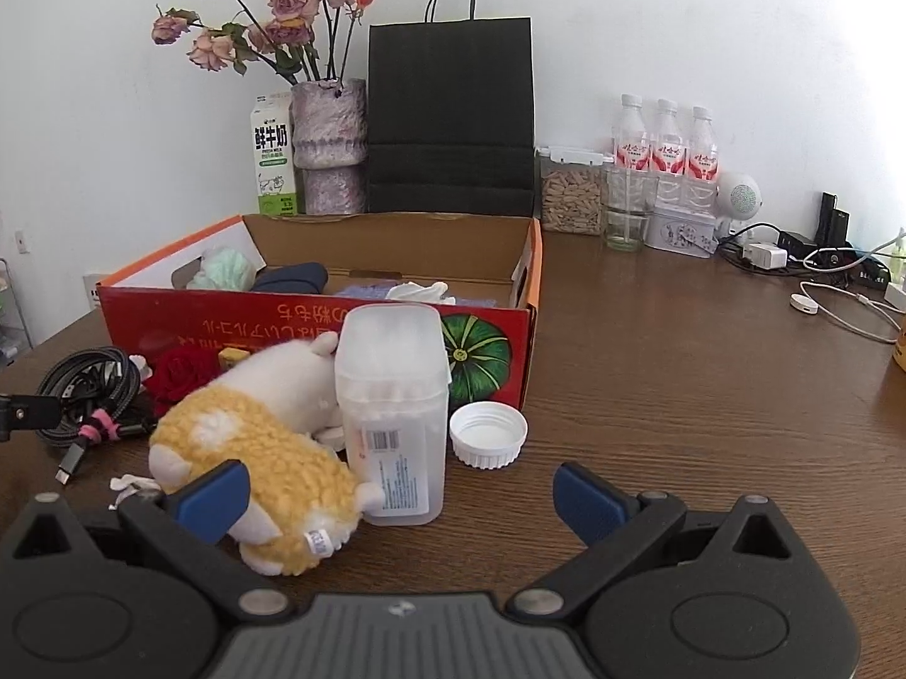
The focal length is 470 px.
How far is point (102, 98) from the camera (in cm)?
88.0
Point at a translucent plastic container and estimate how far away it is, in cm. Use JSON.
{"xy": [393, 375], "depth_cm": 16.9}
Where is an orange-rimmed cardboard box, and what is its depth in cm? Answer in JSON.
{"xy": [488, 258], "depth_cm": 45.6}
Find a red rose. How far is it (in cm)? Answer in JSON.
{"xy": [183, 369], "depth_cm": 27.6}
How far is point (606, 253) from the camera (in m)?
0.574
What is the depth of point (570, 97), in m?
0.648
